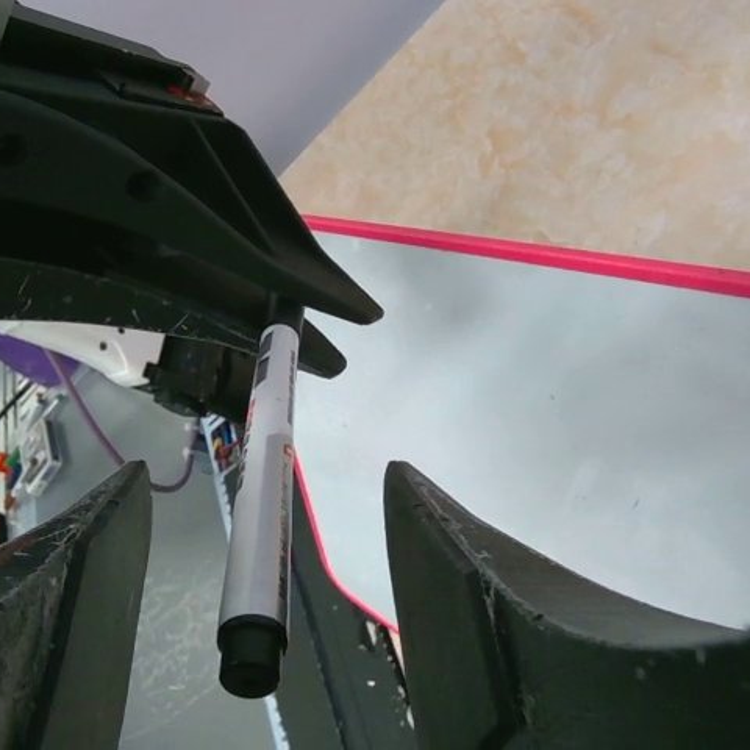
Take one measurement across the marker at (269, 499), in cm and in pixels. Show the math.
True span: about 1.1 cm
Opposite edges: (235, 496), (291, 502)
Span in the image = sqrt((291 - 235)^2 + (502 - 496)^2) = 56 px
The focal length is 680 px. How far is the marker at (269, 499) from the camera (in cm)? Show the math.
Distance from the camera = focal length * true span / span in the image = 680 * 1.1 / 56 = 13.4 cm
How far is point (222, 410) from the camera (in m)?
0.63
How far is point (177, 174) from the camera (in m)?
0.19
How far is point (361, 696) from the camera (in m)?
0.50
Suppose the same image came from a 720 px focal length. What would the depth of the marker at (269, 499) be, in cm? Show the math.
Distance from the camera = focal length * true span / span in the image = 720 * 1.1 / 56 = 14.1 cm
